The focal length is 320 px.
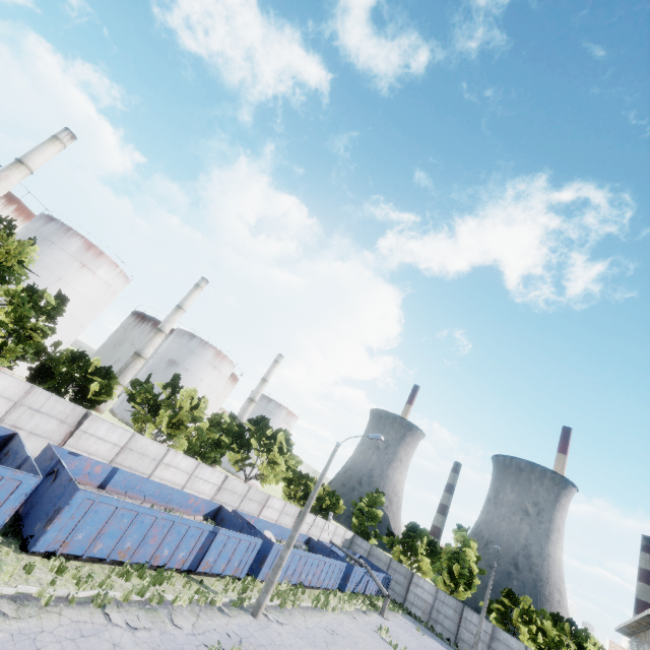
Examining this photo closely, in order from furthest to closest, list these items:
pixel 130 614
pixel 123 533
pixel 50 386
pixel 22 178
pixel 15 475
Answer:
pixel 22 178 > pixel 50 386 > pixel 123 533 > pixel 130 614 > pixel 15 475

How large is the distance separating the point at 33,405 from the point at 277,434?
21722mm

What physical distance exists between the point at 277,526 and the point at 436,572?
96.7 ft

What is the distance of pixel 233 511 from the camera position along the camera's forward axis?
2288 cm

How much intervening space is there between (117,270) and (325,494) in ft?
136

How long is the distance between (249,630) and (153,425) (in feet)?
48.7

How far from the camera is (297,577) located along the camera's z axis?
74.7 ft

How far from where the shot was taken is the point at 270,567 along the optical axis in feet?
66.7

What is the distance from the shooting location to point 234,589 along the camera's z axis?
16750mm

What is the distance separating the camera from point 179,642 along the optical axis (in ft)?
36.1

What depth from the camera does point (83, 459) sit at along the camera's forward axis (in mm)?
15336

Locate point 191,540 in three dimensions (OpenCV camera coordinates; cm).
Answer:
(-640, 1034, 1557)

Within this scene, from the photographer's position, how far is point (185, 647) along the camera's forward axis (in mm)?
10930

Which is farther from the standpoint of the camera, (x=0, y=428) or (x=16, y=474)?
(x=0, y=428)

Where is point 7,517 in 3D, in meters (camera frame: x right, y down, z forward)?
(-9.90, 6.01, 10.14)

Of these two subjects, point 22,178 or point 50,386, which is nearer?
point 50,386

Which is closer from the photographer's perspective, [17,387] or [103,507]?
[103,507]

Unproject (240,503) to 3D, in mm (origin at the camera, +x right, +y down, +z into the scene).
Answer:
(-7017, 14748, 26891)

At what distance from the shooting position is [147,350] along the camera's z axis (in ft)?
163

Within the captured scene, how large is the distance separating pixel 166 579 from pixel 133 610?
2.59 m

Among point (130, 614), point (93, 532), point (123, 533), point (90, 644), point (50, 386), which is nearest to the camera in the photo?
point (90, 644)

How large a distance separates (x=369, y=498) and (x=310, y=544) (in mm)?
19073

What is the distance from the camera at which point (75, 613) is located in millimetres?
9641
